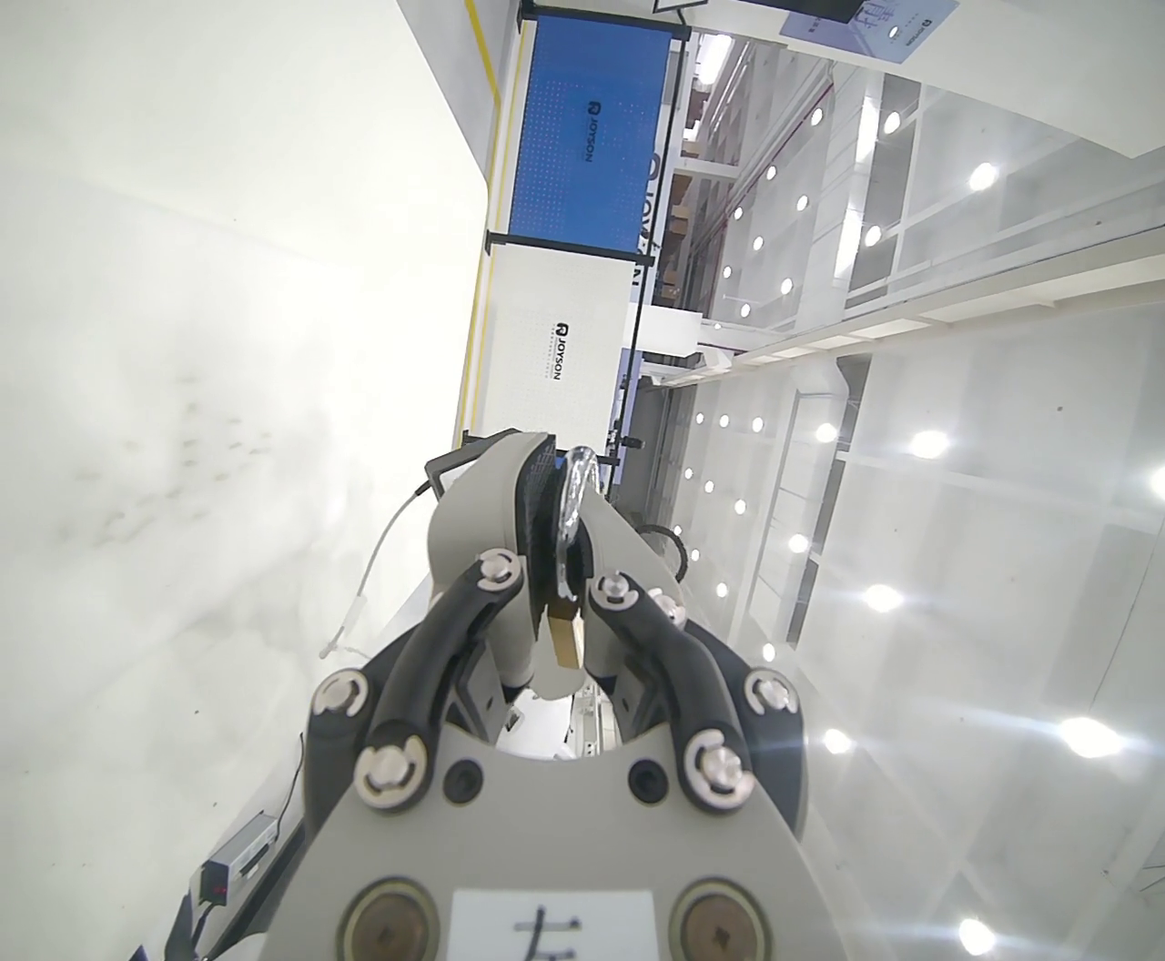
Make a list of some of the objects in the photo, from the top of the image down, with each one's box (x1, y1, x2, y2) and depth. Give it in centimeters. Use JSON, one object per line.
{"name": "blue partition panel", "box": [509, 16, 671, 252], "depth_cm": 247.1}
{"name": "ceiling light", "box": [968, 162, 998, 191], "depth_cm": 354.8}
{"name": "white partition panel", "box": [477, 245, 633, 452], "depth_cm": 283.7}
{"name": "ceiling light", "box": [909, 430, 949, 460], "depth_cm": 422.7}
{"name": "ceiling light", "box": [864, 584, 904, 613], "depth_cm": 443.0}
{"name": "ceiling light", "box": [823, 729, 853, 755], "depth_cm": 454.8}

